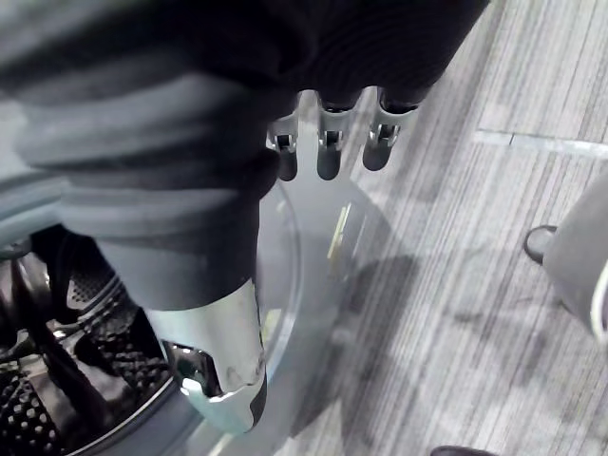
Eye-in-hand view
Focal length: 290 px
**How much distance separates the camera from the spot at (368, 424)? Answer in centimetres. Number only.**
52.2

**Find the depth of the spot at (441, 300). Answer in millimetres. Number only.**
501

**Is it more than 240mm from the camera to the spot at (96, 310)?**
Yes

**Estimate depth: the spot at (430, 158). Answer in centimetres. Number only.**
54.4

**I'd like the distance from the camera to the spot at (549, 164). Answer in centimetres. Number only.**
46.1

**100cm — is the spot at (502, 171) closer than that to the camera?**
Yes

